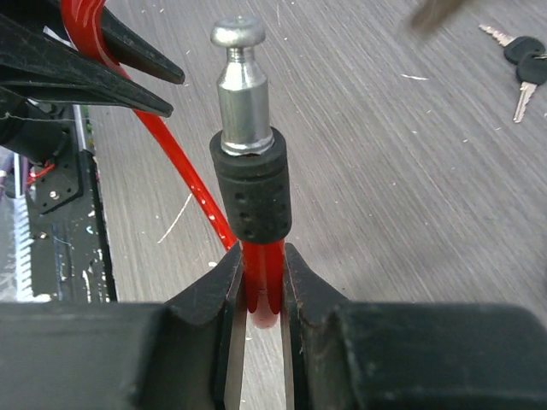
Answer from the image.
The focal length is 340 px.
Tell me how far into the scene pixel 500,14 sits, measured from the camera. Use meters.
From the lens, pixel 500,14 is about 0.318 m away.
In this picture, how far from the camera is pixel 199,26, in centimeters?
The distance from the camera to pixel 199,26 is 45.8 cm.
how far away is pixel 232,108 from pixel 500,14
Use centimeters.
distance from pixel 500,14 to pixel 232,108 is roughly 37.0 cm
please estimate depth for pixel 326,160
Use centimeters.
The camera is separated from pixel 326,160 by 32.9 cm.
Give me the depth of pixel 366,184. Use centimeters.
Pixel 366,184 sits 30.8 cm from the camera.
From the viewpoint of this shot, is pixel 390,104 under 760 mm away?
yes
